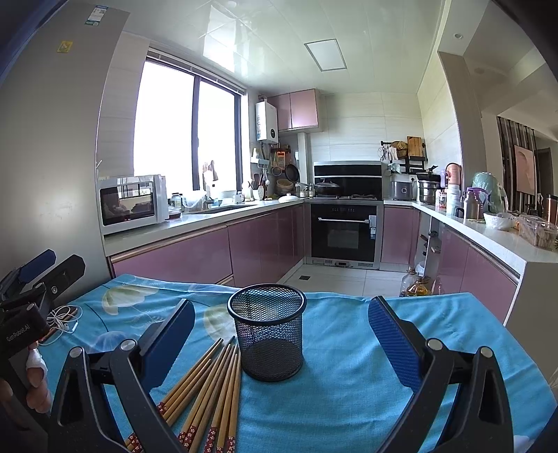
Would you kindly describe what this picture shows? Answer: Open black gripper jaws face a table covered with a blue cloth, where wooden chopsticks lie beside an empty black mesh cup, with a kitchen of purple cabinets, a built-in oven and a microwave behind.
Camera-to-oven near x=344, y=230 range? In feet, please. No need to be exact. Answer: I'd estimate 8 ft.
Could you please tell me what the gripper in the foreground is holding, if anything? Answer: Nothing; its jaws are open and empty.
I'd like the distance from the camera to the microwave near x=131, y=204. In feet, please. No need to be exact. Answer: Looks like 3 ft.
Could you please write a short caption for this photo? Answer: A gripper's view of a kitchen, with chopsticks and a black mesh cup on a blue tablecloth.
